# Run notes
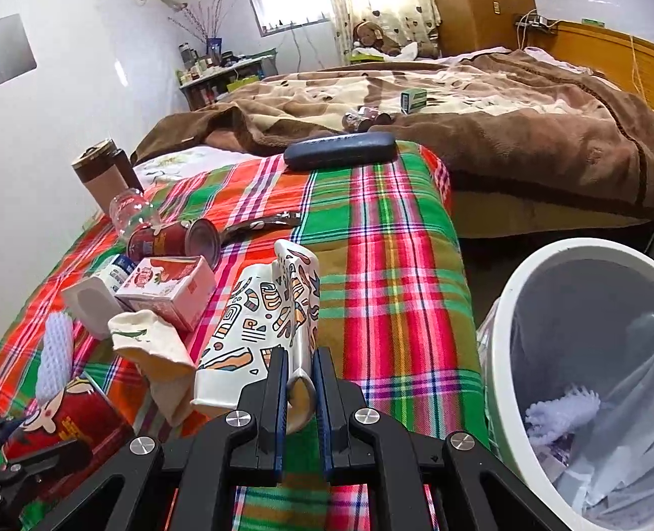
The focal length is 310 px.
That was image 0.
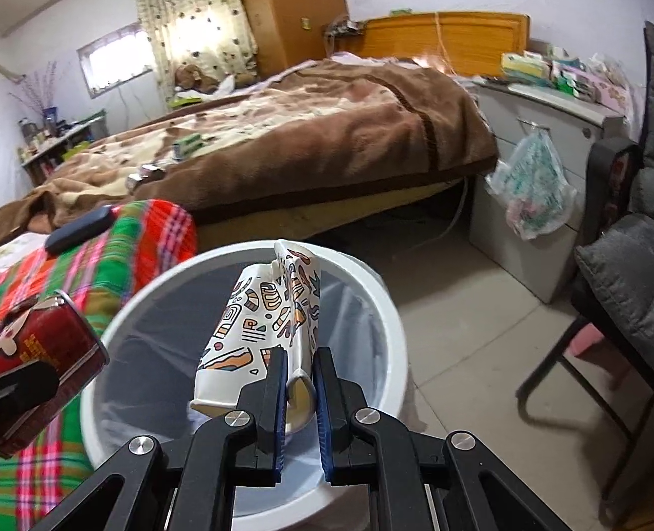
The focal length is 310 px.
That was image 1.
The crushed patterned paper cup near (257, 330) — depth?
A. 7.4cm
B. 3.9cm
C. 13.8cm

C. 13.8cm

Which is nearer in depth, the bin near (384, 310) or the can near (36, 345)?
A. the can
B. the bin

A. the can

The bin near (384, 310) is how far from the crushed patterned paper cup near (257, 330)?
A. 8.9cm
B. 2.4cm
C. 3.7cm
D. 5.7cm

A. 8.9cm

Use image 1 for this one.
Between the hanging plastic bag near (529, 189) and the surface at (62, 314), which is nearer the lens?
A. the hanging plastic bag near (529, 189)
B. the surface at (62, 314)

B. the surface at (62, 314)

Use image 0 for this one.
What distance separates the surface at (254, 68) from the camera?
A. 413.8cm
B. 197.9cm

B. 197.9cm

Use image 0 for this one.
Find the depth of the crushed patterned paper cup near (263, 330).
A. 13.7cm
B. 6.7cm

A. 13.7cm

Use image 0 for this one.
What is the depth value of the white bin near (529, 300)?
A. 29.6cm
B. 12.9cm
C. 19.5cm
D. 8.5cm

C. 19.5cm

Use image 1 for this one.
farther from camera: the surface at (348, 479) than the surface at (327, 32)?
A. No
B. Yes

A. No

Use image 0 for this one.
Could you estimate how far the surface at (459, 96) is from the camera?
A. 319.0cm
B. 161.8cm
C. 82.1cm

C. 82.1cm

